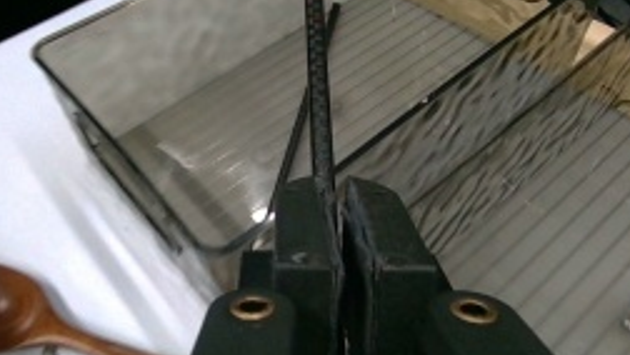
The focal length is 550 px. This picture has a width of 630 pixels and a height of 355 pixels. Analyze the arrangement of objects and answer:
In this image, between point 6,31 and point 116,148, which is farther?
point 6,31

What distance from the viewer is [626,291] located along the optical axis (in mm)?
249

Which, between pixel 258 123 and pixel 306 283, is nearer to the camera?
pixel 306 283

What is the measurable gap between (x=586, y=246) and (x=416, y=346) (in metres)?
0.221

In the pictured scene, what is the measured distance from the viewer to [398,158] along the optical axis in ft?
0.745

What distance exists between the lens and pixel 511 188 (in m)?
0.283

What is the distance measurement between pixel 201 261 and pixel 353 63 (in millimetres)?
199

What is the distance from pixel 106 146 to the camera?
220mm

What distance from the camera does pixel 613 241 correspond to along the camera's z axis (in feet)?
0.869

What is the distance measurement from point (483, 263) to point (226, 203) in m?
0.130

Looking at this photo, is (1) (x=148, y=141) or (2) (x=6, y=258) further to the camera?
(1) (x=148, y=141)

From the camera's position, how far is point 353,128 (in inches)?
12.27

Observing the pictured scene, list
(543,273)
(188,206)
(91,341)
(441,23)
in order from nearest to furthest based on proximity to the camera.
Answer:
(91,341) → (543,273) → (188,206) → (441,23)

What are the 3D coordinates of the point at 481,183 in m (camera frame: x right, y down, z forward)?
(0.070, 0.003, 0.238)

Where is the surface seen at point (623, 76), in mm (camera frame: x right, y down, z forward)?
(164, -54, 301)

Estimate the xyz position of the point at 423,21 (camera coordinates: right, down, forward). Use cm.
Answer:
(7.2, -10.5, 37.2)

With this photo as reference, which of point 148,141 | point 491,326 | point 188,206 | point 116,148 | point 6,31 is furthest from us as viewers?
point 6,31

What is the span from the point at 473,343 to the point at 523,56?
230 mm

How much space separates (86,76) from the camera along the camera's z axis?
0.916 ft

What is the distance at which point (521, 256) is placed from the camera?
0.262m

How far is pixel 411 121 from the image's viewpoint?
0.217m

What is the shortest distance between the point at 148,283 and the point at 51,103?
15.6cm

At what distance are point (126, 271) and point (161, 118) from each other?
103mm
